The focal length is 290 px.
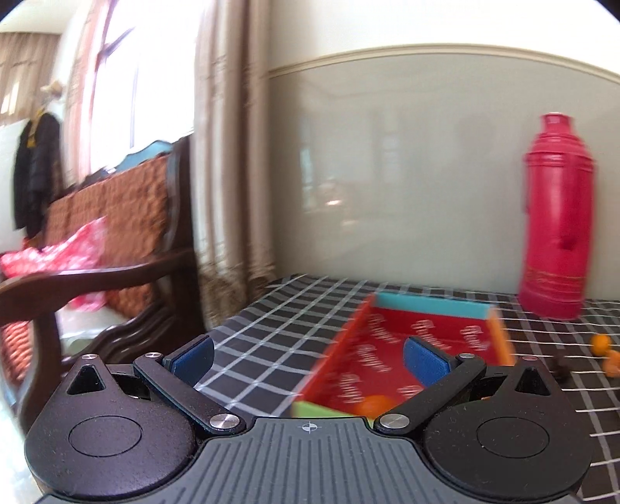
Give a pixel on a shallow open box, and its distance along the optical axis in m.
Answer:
(391, 357), 0.321 m

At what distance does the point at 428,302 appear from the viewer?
1.153ft

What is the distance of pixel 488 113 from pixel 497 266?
1.060 ft

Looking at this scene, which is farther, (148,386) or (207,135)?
(207,135)

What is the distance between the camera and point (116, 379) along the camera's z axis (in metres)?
0.076

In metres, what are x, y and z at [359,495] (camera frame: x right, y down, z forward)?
(0.009, 0.040, 0.039)

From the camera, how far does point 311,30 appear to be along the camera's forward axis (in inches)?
22.11

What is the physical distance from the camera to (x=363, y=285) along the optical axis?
593 millimetres

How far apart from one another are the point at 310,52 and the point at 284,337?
668mm

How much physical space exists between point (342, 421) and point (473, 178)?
1.941 feet

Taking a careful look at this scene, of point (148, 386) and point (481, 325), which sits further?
point (481, 325)

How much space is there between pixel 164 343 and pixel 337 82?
29.92 inches

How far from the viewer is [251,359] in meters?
0.329

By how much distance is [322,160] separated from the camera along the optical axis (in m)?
0.639

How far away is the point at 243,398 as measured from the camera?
260 mm

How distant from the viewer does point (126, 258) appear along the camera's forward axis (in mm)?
742

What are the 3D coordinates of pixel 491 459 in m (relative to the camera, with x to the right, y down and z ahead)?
(0.038, 0.040, 0.041)

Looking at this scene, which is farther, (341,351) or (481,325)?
(481,325)
